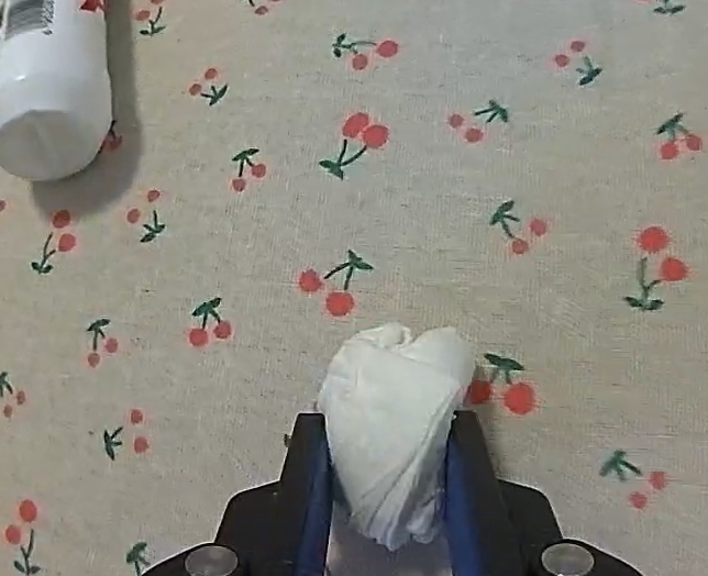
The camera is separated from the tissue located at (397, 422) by 4.2 inches.
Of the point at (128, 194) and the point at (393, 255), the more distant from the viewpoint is the point at (128, 194).
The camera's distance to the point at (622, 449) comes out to 4.8 inches.
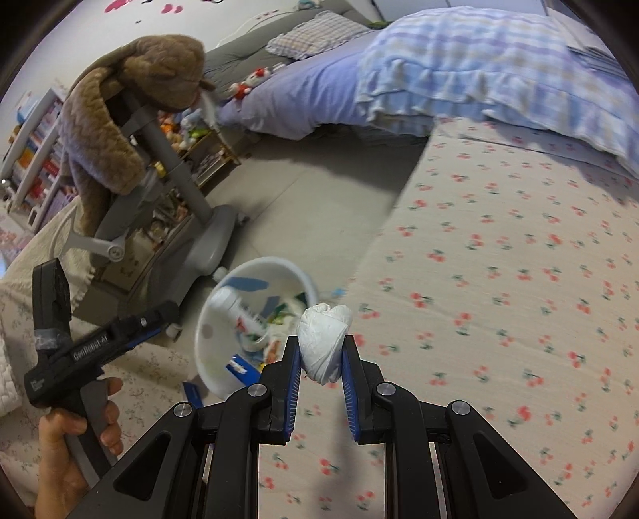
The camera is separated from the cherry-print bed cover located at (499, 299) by 6.2 inches.
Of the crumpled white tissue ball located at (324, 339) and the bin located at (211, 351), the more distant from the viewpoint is the bin.
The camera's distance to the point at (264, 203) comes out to 39.4 inches.
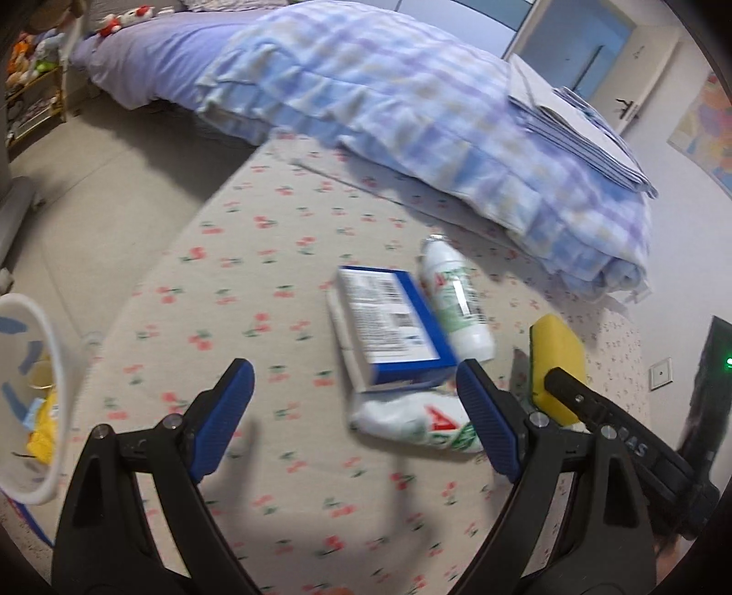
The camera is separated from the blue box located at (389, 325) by 6.2 inches.
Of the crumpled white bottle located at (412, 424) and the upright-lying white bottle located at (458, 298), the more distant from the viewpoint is the upright-lying white bottle.
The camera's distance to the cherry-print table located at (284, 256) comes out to 8.3 inches.
